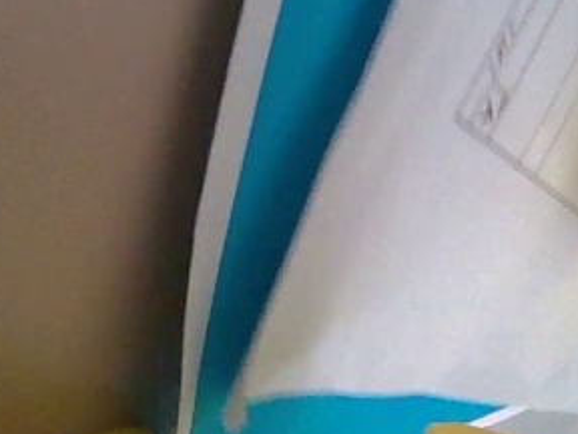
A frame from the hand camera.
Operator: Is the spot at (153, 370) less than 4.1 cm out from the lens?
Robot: No.
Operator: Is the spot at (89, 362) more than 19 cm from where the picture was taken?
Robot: No.
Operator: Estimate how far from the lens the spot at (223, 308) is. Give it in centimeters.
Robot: Approx. 9.3 cm.
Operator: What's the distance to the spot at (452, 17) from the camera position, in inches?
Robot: Approx. 3.8 in.
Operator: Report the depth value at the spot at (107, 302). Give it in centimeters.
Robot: Approx. 8.1 cm.
